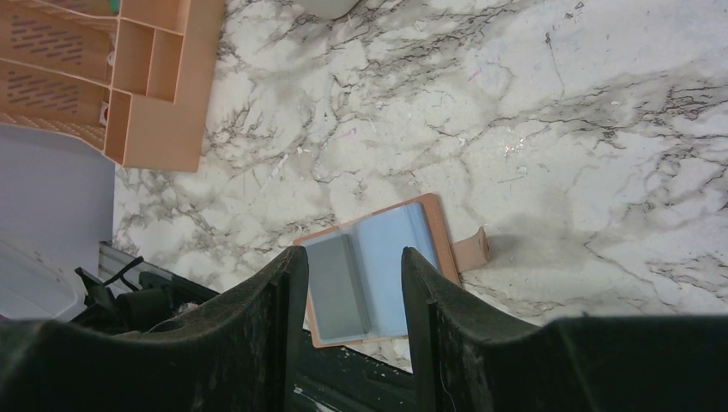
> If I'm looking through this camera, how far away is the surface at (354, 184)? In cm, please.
33.0 cm
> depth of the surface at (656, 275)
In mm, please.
202 mm
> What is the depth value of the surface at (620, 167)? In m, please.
0.212 m
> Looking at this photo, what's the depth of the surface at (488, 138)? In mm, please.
258 mm
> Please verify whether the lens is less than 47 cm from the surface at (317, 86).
Yep
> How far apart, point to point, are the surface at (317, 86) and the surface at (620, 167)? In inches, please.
10.2 in
